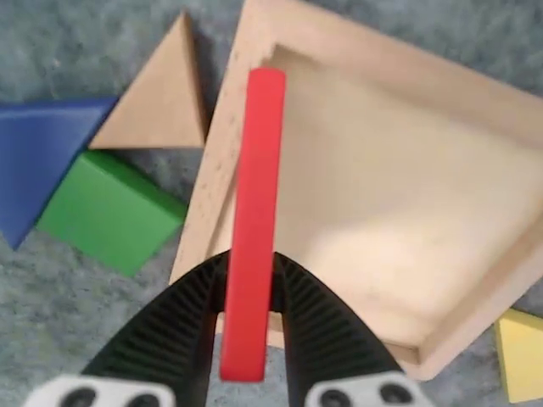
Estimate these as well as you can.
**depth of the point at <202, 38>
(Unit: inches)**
4.0 in

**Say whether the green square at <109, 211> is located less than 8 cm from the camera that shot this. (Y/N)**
N

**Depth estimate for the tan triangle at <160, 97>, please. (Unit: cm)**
10.0 cm

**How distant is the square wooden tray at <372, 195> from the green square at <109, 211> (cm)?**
8.2 cm

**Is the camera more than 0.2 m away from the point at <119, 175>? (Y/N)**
N

